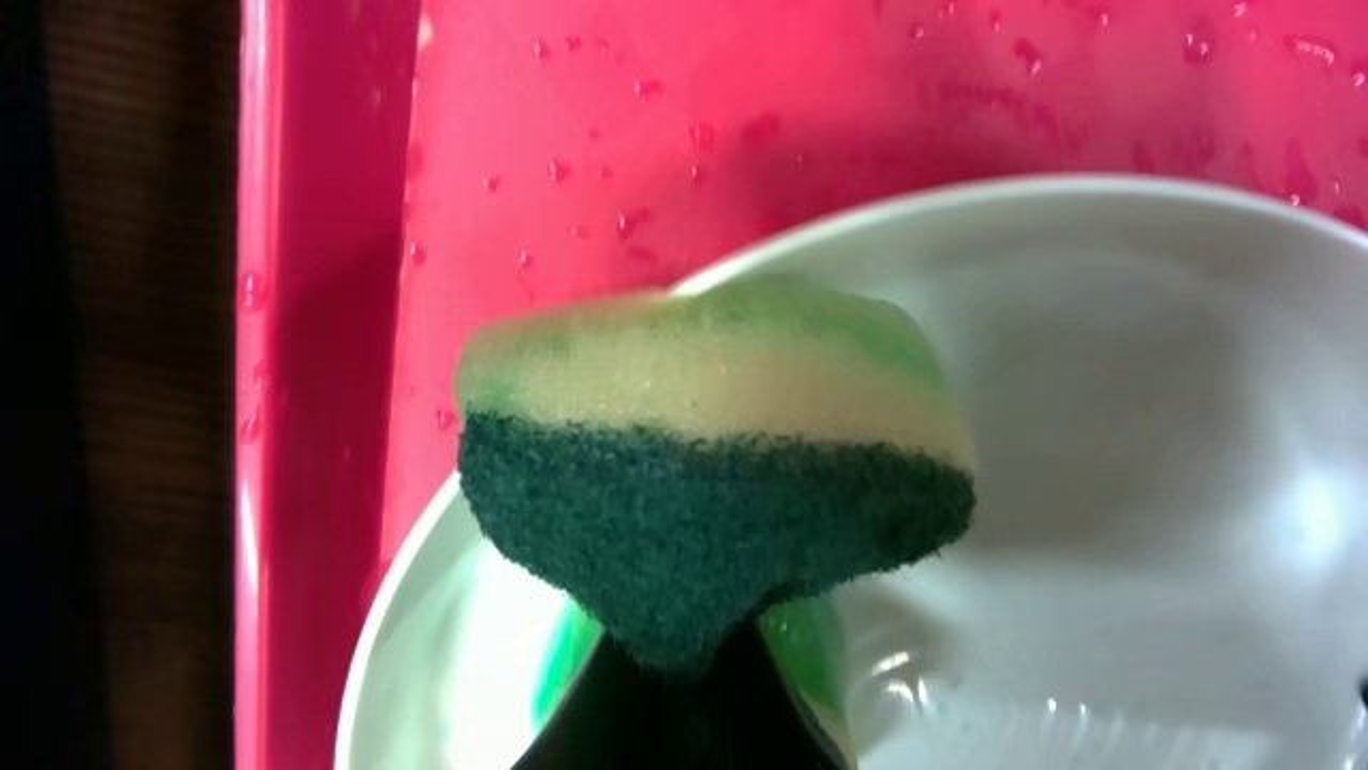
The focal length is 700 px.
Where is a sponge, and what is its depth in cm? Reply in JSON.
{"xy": [719, 448], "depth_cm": 7.2}
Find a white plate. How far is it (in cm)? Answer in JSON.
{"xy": [1127, 634], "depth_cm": 12.4}
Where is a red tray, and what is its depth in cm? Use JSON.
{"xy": [644, 129], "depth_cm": 9.4}
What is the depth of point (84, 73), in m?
0.087
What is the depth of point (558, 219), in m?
0.097
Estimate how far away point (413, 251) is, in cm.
9.7
